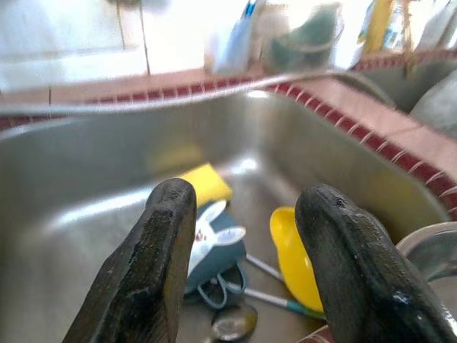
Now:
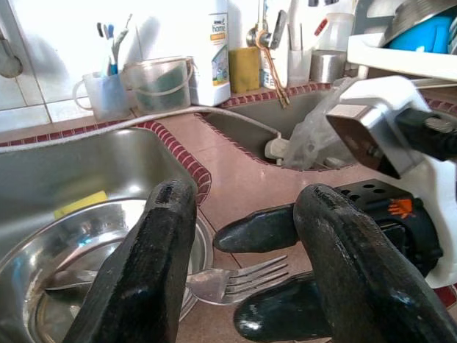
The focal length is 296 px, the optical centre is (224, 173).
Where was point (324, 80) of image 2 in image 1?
[450, 47]
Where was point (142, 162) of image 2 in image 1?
[265, 134]
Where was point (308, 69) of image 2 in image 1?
[441, 31]
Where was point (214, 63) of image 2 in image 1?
[367, 13]
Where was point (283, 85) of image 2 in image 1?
[412, 50]
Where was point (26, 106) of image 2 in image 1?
[124, 48]
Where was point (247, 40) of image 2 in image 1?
out of view
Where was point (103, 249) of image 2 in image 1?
hidden
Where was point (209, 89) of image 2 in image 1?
[351, 47]
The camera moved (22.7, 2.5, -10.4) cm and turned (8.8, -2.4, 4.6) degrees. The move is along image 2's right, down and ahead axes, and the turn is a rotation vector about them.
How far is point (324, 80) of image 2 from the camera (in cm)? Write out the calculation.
Match in image 1: (450, 47)
Lens distortion: small
With the camera's turn undone = (450, 47) rotated by (-8.8, 2.4, -4.6) degrees = (448, 77)
Disparity in x = 448 - 324 = 124 px
Pixels from centre = 448 - 224 = 224 px
Depth = (focal length * move right - pixels from centre * move ahead) / disparity = (296 * 22.7 - 224 * (-10.4)) / 124 = (6719.2 - (-2329.6)) / 124 = 9048.8 / 124 = 73.0 cm
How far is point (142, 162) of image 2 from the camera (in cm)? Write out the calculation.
Match in image 1: (265, 134)
Lens distortion: small
With the camera's turn undone = (265, 134) rotated by (-8.8, 2.4, -4.6) degrees = (276, 176)
Disparity in x = 276 - 142 = 134 px
Pixels from centre = 276 - 224 = 52 px
Depth = (focal length * move right - pixels from centre * move ahead) / disparity = (296 * 22.7 - 52 * (-10.4)) / 134 = (6719.2 - (-540.8)) / 134 = 7260 / 134 = 54.2 cm
